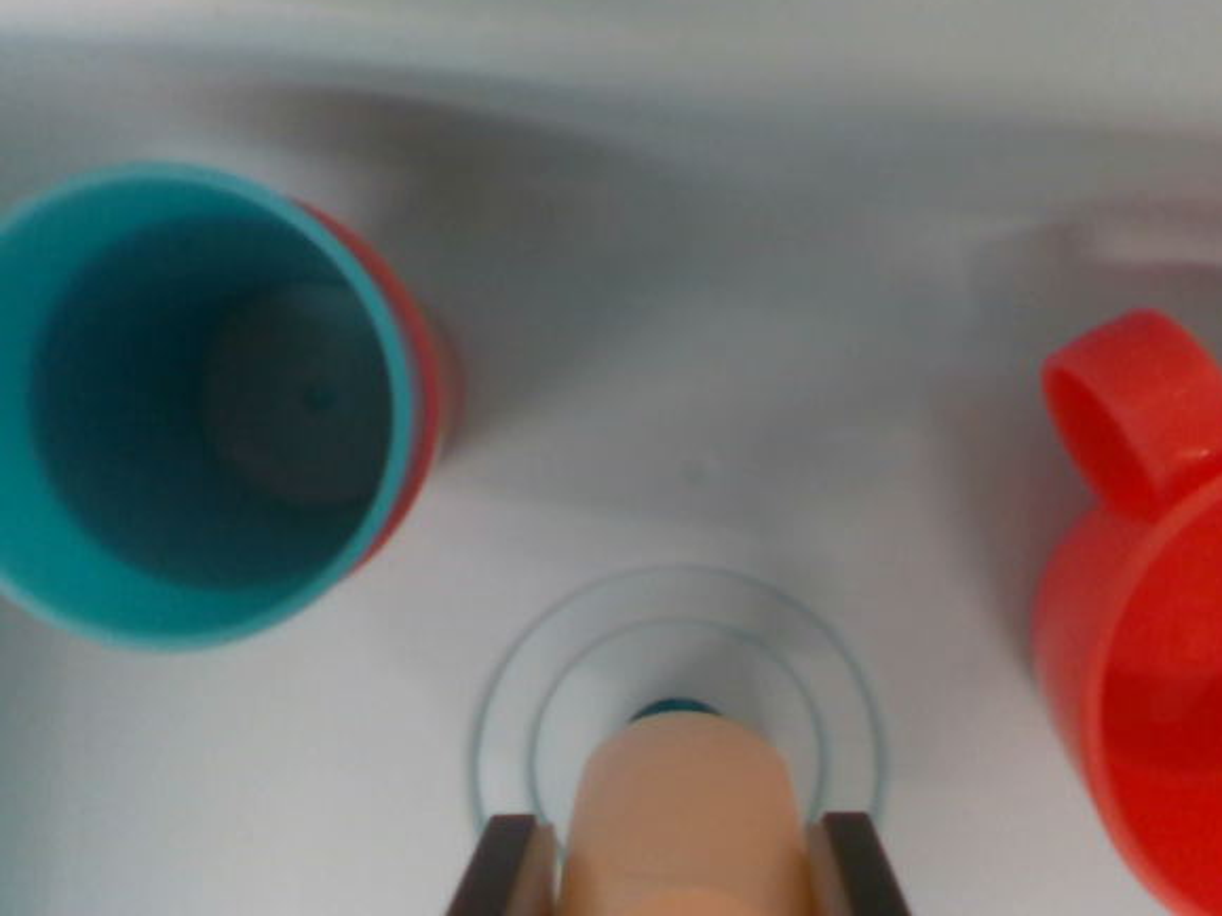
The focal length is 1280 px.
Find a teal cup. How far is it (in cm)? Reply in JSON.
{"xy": [207, 366], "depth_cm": 16.3}
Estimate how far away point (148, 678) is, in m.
0.182
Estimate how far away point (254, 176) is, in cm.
17.0
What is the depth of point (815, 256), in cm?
18.1
